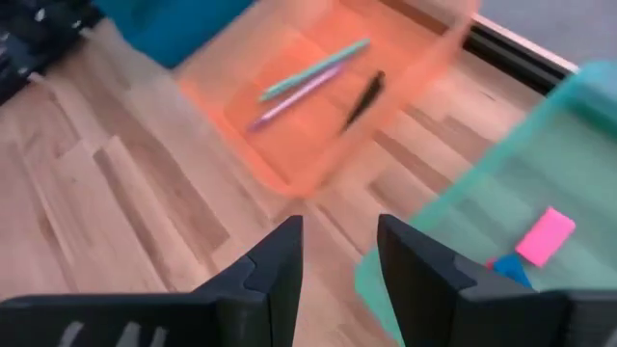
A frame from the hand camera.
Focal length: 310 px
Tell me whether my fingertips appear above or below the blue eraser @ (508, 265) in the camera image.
In the camera image, the fingertips are above the blue eraser @ (508, 265).
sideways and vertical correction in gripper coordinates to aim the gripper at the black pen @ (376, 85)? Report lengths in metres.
To line the gripper up with the black pen @ (376, 85) in its own frame, it should move 0.056 m right and 0.027 m up.
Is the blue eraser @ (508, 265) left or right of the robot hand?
To center on the blue eraser @ (508, 265), the arm must translate right.
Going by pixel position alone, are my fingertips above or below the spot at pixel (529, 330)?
In the image, the fingertips are above the spot at pixel (529, 330).
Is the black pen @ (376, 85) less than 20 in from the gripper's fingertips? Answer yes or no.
Yes.
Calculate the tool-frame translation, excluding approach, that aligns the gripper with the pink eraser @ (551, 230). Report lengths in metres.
The sideways and vertical offset from the gripper's axis to the pink eraser @ (551, 230) is 0.184 m right and 0.078 m down.
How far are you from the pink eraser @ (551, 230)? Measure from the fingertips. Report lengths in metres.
Right now, the pink eraser @ (551, 230) is 0.237 m from the gripper tips.
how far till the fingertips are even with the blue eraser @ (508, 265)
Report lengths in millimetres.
Ignoring sideways offset, the blue eraser @ (508, 265) is ahead of the fingertips along the gripper's axis by 110 mm.
